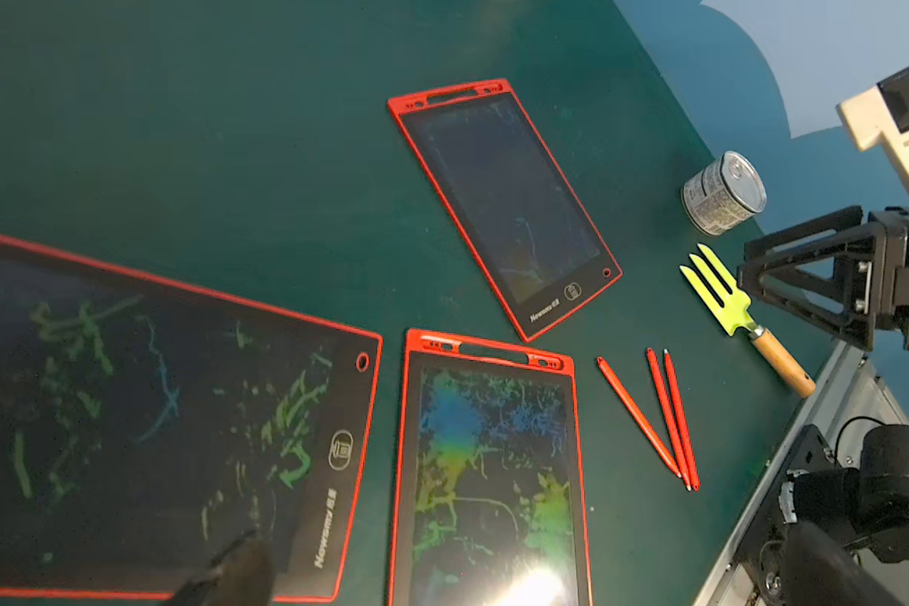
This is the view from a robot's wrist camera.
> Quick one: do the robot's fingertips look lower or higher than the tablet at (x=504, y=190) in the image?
lower
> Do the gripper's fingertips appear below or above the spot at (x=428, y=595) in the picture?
above
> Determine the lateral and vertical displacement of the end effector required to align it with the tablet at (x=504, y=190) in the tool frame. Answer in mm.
21mm left; 76mm down
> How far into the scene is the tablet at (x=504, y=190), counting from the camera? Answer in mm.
roughly 447mm
